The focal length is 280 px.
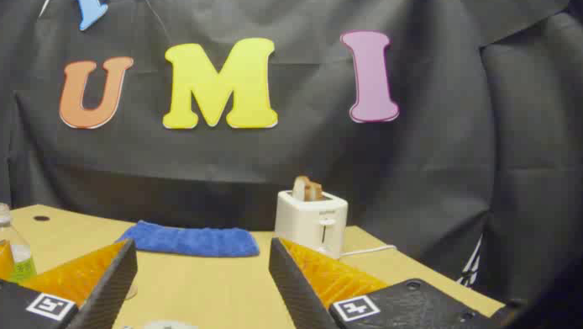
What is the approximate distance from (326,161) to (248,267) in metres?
0.389

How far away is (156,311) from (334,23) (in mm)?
925

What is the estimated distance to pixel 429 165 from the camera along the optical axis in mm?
761

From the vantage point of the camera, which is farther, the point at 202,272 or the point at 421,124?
the point at 421,124

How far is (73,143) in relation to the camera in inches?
27.10

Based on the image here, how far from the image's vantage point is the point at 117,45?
716 mm

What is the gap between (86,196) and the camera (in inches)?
27.73

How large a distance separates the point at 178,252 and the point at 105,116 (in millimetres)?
564

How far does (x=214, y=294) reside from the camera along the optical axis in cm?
42.4

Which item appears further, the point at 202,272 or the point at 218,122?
the point at 218,122

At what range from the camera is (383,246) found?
660 mm

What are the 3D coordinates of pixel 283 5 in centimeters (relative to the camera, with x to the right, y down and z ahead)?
(1.2, -58.2, 74.1)

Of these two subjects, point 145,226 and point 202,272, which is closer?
point 202,272

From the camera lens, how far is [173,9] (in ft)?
2.374

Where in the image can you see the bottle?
(3, 235)

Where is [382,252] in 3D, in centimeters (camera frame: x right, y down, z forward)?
(24.9, 25.8, 62.9)

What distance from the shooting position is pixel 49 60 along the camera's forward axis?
2.202ft

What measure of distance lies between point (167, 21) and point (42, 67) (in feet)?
2.007
